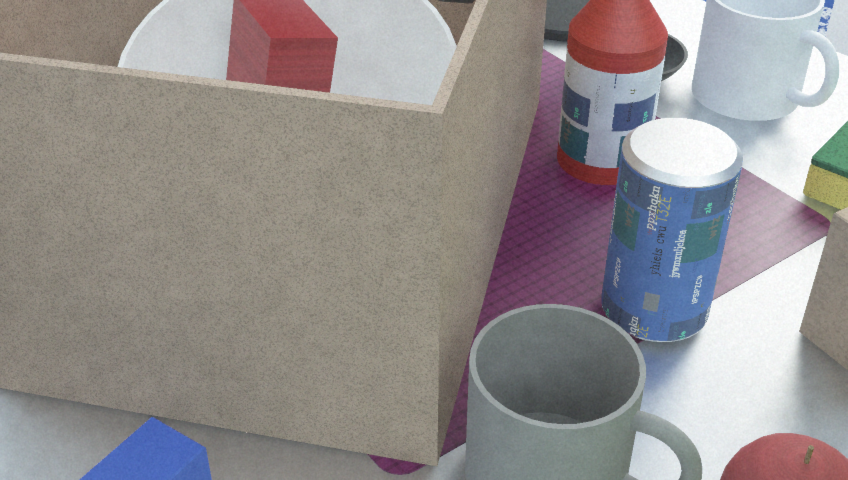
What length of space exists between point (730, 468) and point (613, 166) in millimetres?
298

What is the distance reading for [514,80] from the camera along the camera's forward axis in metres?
0.686

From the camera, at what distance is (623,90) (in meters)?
0.738

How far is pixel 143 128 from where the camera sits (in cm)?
48.8

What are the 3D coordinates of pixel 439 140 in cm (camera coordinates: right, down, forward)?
(0.6, -4.1, 45.7)

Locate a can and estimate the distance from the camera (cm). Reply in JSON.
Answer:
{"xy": [669, 227], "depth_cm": 60.2}

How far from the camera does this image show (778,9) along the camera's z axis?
879 millimetres

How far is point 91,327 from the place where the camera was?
1.900 feet

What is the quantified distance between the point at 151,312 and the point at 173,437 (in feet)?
0.221

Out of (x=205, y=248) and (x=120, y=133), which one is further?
(x=205, y=248)

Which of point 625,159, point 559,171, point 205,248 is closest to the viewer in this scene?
point 205,248

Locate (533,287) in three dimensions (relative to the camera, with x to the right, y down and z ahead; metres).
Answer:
(0.070, 0.030, 0.699)

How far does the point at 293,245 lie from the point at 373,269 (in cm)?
3.9

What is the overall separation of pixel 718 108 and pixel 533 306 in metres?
0.374

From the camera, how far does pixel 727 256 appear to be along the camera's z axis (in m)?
0.724

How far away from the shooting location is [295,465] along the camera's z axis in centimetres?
58.7

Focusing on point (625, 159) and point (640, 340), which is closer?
point (625, 159)

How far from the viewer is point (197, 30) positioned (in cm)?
68.0
